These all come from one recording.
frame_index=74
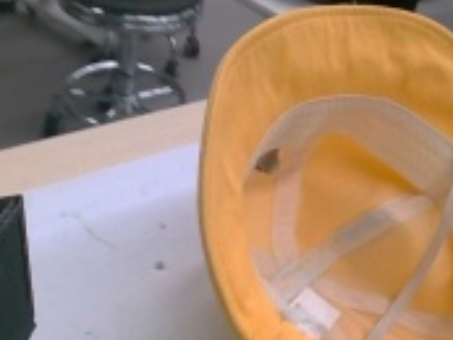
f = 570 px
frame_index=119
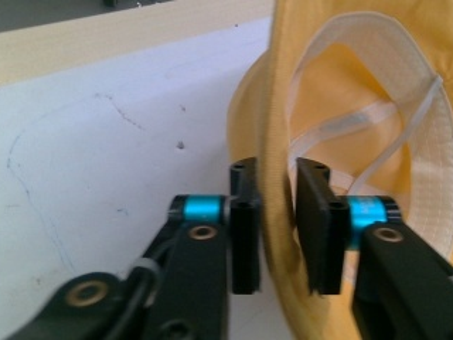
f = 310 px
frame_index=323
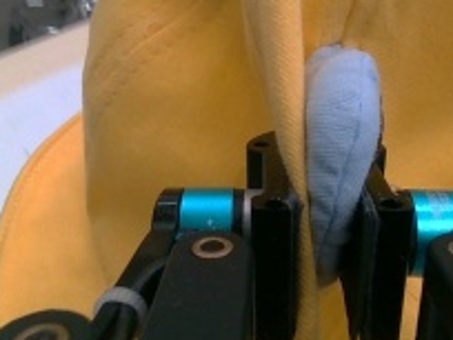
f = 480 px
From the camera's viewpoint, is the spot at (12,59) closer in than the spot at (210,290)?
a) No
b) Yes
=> a
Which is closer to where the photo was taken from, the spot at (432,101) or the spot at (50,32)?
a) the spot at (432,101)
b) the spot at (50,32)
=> a
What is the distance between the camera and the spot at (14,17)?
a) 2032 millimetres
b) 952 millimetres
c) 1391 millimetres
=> c
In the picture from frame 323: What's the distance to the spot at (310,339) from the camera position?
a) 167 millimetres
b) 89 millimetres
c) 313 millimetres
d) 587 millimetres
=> b
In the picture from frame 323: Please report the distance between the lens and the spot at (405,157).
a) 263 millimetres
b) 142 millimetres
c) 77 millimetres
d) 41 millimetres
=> b
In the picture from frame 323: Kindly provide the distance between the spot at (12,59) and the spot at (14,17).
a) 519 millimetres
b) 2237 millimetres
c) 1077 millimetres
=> c
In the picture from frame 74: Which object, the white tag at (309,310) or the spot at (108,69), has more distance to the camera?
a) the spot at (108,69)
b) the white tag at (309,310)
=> a
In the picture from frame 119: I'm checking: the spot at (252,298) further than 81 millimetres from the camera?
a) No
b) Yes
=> b
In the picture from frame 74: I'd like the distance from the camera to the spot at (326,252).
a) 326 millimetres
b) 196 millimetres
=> a
